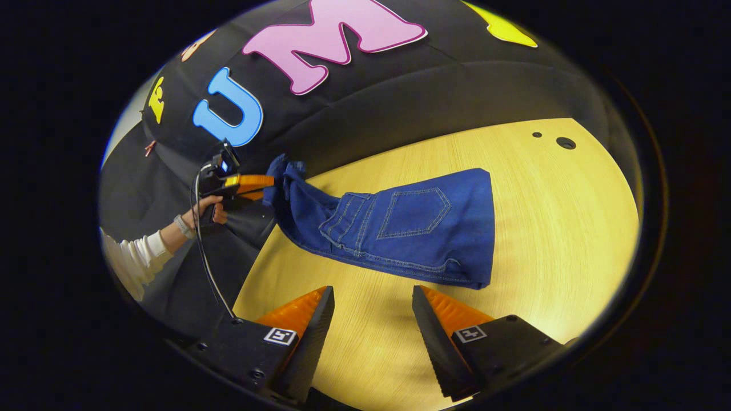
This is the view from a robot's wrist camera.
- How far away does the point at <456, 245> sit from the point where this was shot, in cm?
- 20.7 cm
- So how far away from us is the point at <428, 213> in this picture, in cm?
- 27.2 cm
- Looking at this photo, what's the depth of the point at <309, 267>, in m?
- 0.420 m
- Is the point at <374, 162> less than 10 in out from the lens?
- no
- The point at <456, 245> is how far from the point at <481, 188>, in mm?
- 109 mm
